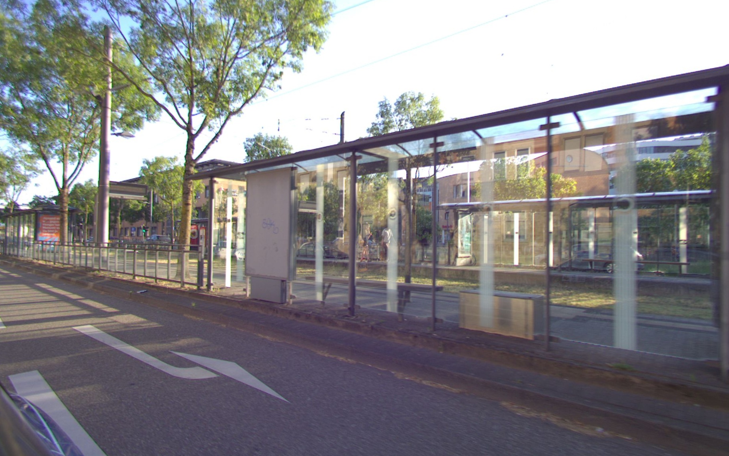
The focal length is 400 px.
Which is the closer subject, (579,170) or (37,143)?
(37,143)

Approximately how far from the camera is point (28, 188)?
28308mm

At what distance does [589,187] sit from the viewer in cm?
6609

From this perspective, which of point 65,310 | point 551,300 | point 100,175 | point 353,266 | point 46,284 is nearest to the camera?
point 353,266

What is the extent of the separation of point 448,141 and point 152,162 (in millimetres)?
36183

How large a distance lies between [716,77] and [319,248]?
4849 mm

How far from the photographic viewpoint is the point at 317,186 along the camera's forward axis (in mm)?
6193

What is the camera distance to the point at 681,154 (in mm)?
21564

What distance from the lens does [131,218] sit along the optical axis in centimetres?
6601

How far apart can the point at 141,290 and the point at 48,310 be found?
190cm

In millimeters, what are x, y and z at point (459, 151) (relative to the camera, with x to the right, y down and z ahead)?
(1503, -1180, 6333)

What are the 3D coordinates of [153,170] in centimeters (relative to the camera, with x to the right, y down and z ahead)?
(-1786, -475, 3369)

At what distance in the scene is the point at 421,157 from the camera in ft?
22.5

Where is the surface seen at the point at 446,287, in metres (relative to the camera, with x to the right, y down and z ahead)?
(2.49, 1.74, 12.05)

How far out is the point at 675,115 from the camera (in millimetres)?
4574

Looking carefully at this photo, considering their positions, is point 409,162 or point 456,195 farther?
point 456,195

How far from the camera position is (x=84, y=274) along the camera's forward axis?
42.6 feet

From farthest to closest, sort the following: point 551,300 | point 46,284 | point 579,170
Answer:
point 579,170 > point 46,284 > point 551,300

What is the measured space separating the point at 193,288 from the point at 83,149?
1511cm

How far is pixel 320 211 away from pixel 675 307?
7865mm

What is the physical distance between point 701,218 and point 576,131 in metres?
31.4

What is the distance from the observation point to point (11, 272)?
16.6 metres

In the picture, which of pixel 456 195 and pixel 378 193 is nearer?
pixel 378 193
